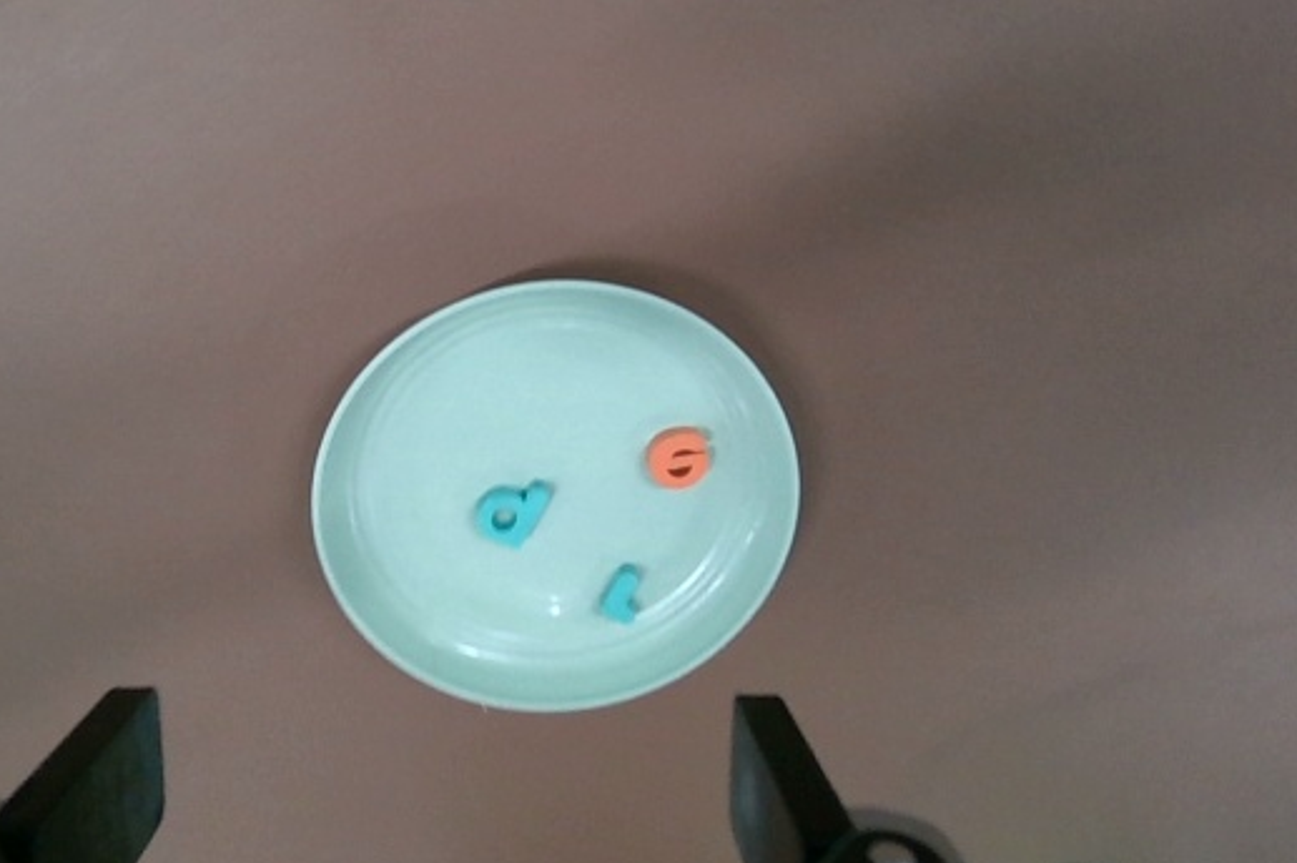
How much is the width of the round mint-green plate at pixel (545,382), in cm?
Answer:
About 19.6cm.
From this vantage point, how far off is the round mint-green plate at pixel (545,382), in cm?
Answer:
39.7cm from the camera.
